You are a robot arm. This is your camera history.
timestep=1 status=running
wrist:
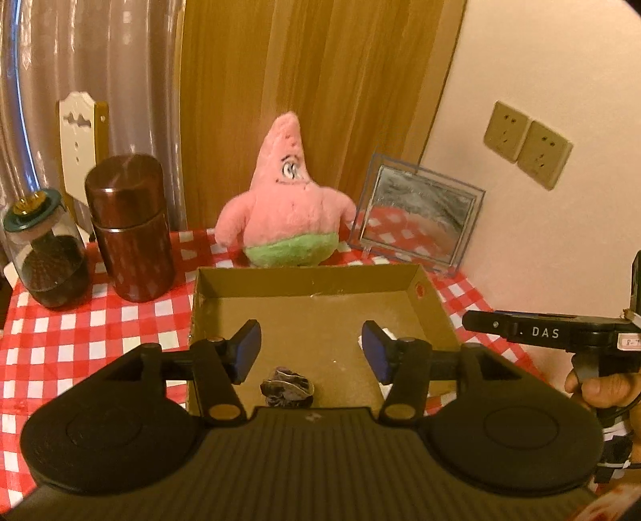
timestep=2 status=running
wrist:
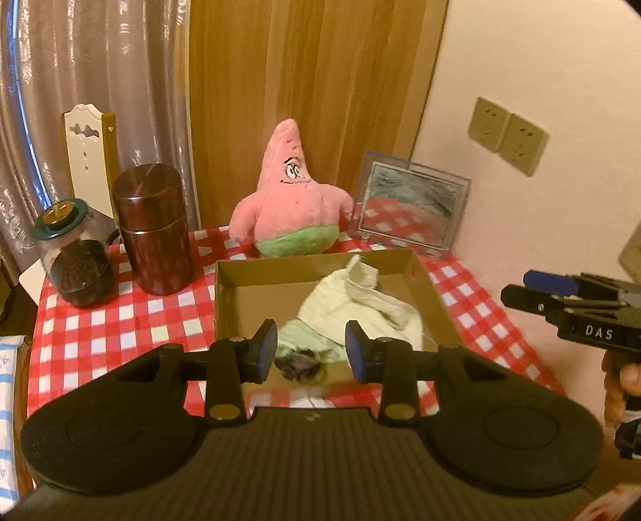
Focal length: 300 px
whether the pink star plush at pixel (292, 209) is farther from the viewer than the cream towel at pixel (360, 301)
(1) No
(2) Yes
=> (2) Yes
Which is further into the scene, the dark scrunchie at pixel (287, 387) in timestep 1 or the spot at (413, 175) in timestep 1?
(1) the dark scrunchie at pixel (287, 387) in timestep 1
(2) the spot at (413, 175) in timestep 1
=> (2) the spot at (413, 175) in timestep 1
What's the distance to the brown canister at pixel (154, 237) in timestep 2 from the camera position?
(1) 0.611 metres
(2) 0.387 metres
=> (2) 0.387 metres
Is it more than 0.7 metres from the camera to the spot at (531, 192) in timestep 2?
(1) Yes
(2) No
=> (2) No
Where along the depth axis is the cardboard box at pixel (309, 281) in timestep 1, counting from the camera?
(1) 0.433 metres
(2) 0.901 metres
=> (1) 0.433 metres
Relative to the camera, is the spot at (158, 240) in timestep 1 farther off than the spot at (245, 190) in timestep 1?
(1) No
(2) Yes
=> (1) No
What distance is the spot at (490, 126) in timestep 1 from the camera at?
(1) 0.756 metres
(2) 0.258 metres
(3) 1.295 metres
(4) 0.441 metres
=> (4) 0.441 metres
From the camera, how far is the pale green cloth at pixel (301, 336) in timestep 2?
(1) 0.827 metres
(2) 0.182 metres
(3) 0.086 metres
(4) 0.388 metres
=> (4) 0.388 metres
